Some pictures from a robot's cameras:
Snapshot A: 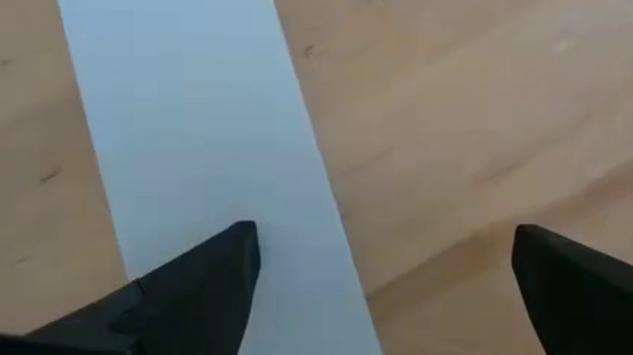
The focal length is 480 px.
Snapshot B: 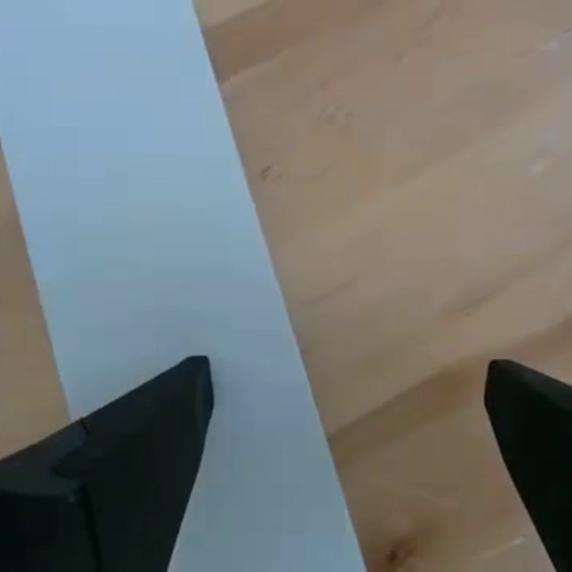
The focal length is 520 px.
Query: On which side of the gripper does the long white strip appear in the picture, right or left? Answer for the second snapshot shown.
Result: left
